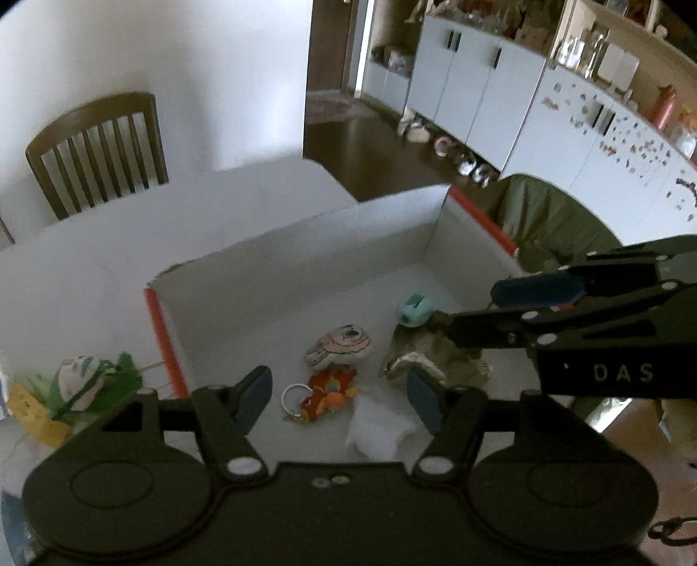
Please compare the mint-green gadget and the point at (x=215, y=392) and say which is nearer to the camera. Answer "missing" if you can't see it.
point at (x=215, y=392)

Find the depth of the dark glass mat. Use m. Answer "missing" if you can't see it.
missing

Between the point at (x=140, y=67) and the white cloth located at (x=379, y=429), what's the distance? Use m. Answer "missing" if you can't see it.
1.038

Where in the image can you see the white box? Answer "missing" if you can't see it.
(x=331, y=270)

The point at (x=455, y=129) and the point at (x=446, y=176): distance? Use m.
0.376

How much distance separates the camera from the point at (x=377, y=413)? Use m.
0.225

